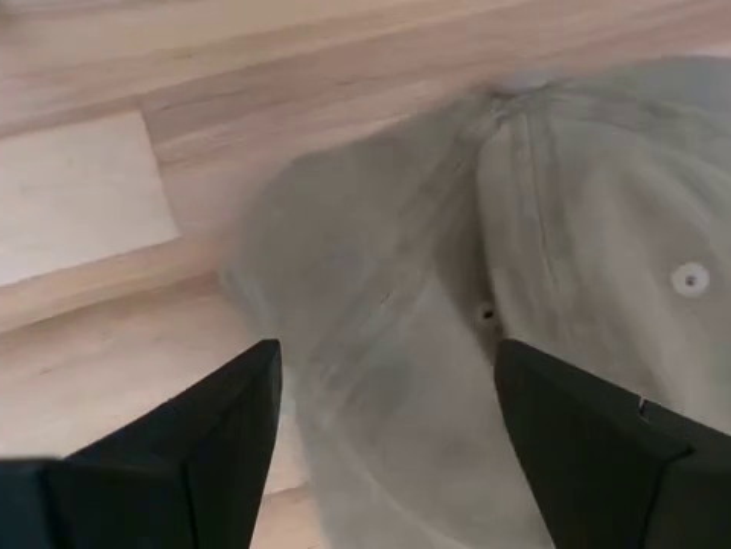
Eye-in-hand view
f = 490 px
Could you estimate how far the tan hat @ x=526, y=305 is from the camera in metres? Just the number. 0.134
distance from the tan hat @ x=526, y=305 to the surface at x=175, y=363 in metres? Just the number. 0.111
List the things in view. Cap, two dark gripper fingers, wooden surface
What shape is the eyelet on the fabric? Round, with a small hole
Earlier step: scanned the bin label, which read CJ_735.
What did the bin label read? CJ_735
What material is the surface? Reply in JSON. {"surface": "wood"}
